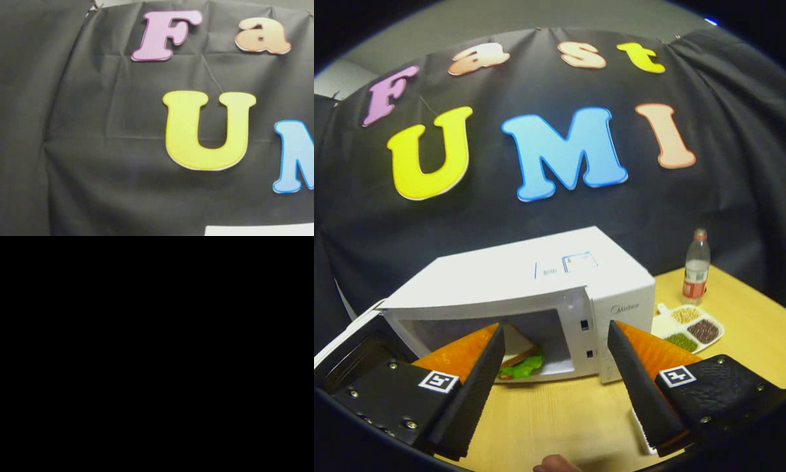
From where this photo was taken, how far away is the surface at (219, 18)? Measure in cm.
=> Approx. 93.4 centimetres
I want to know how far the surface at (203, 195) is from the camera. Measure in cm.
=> Approx. 70.8 centimetres
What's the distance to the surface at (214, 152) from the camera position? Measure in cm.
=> Approx. 73.3 centimetres
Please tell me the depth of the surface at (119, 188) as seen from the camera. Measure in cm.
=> Approx. 76.2 centimetres
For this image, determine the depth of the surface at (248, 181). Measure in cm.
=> Approx. 69.1 centimetres
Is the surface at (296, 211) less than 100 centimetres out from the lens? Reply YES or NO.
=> YES
